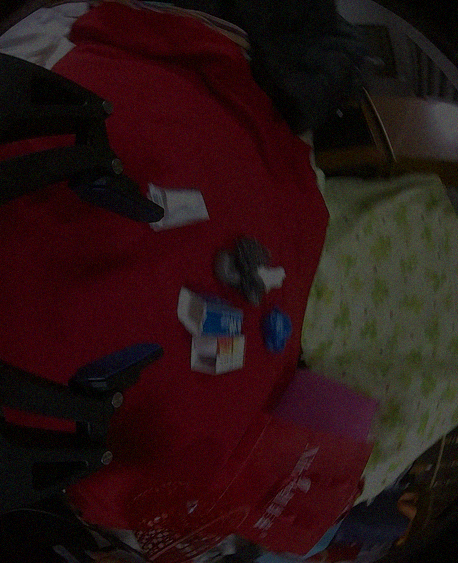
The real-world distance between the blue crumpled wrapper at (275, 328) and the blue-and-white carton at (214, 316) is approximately 21.6 cm.
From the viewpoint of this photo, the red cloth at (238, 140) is 39.0 cm away.
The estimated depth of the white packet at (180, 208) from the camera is 24.6 cm.
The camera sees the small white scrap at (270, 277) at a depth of 39.9 cm.
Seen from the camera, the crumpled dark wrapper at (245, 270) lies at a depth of 33.9 cm.
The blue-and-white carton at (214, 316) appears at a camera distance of 26.6 cm.
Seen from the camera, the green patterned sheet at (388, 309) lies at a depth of 76.4 cm.
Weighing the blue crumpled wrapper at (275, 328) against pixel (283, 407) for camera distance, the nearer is the blue crumpled wrapper at (275, 328).
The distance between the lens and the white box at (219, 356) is 27.7 cm.
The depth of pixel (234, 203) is 38.7 cm.
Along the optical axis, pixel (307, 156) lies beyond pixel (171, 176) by 31.9 cm.
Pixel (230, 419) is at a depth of 39.4 cm.
